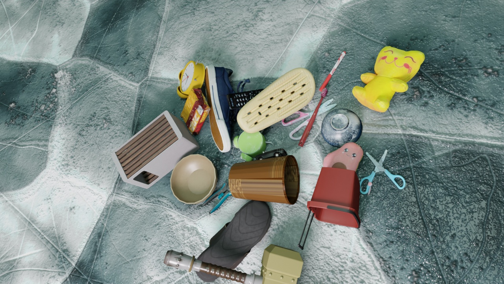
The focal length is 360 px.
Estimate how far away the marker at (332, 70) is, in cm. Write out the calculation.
Edge pixels: (345, 51), (320, 91)
Real size across the view ≈ 14.1 cm
Size in the image = sqrt((345 - 320)^2 + (91 - 51)^2) = 47 px
Distance from the camera = focal length * real size / size in the image = 360 * 14.1 / 47 = 108.0 cm
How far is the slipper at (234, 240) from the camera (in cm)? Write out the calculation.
Edge pixels: (267, 204), (200, 278)
Real size across the view ≈ 27.7 cm
Size in the image = sqrt((267 - 200)^2 + (278 - 204)^2) = 100 px
Distance from the camera = focal length * real size / size in the image = 360 * 27.7 / 100 = 99.7 cm
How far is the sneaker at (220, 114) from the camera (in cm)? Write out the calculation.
Edge pixels: (218, 67), (223, 152)
Real size across the view ≈ 26.8 cm
Size in the image = sqrt((223 - 218)^2 + (152 - 67)^2) = 85 px
Distance from the camera = focal length * real size / size in the image = 360 * 26.8 / 85 = 113.5 cm
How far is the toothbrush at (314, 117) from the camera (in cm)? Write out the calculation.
Edge pixels: (326, 87), (300, 146)
Real size across the view ≈ 18.6 cm
Size in the image = sqrt((326 - 300)^2 + (146 - 87)^2) = 64 px
Distance from the camera = focal length * real size / size in the image = 360 * 18.6 / 64 = 104.6 cm
